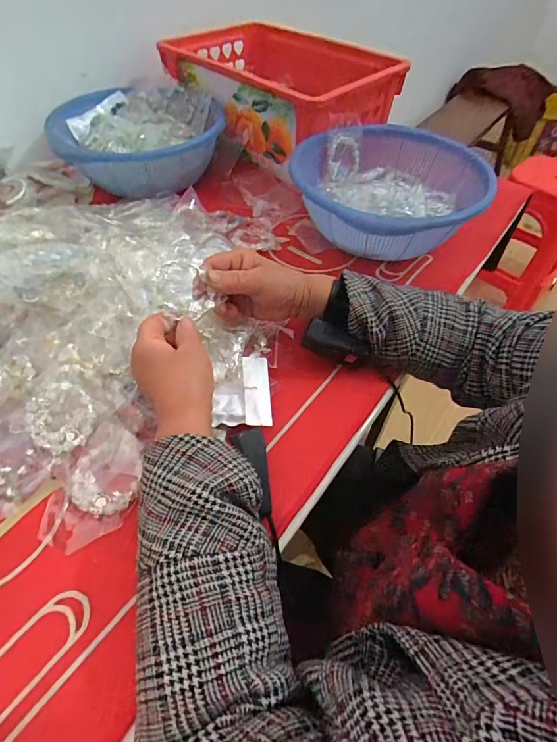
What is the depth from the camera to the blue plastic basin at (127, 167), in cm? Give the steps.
Edge pixels: (44, 128), (213, 154)
Real size across the view ≈ 27.8 cm
Apparent size = √((213 − 44)² + (154 − 128)²) = 171 px
Focal length ≈ 400 px
Depth = focal length × real size ÷ apparent size = 400 × 27.8 ÷ 171 = 65.0 cm
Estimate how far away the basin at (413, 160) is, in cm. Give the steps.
Edge pixels: (291, 179), (497, 179)
Real size across the view ≈ 28.8 cm
Apparent size = 497 − 291 = 206 px
Depth = focal length × real size ÷ apparent size = 400 × 28.8 ÷ 206 = 55.9 cm
